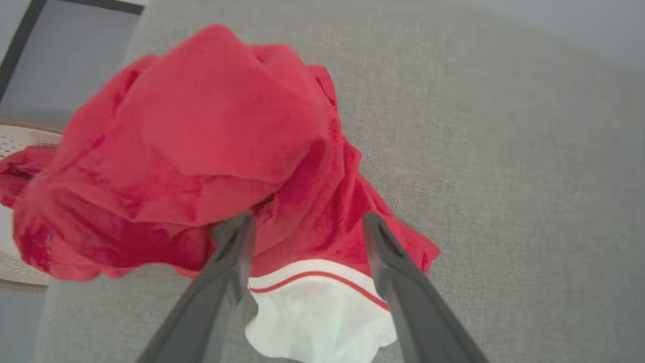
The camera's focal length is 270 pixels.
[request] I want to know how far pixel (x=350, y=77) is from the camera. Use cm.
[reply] around 26.3 centimetres
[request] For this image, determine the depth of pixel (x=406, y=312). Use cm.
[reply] around 6.6 centimetres
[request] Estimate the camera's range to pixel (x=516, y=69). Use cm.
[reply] around 29.9 centimetres
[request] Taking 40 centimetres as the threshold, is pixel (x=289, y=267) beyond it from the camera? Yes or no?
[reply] no
